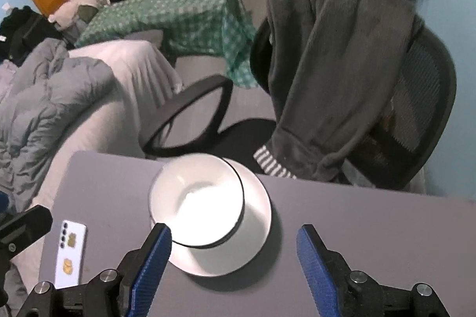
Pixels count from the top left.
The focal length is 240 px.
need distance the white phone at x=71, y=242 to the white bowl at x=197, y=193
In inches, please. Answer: 11.8 in
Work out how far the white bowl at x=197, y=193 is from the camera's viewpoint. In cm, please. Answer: 26.0 cm
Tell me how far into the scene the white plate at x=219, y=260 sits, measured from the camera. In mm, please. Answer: 286 mm
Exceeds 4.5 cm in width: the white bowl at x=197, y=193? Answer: yes
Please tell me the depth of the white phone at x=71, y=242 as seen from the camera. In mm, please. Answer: 360 mm
